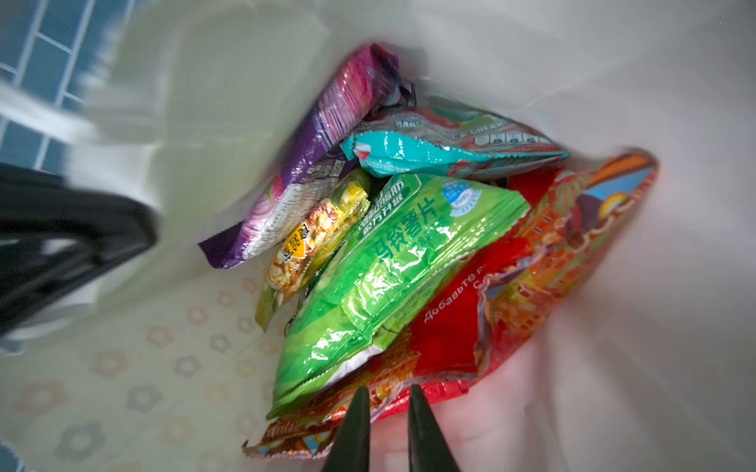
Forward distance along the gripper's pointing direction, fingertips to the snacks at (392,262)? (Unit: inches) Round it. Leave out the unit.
2
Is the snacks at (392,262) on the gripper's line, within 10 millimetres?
No
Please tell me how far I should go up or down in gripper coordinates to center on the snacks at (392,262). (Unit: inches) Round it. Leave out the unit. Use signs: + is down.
-1
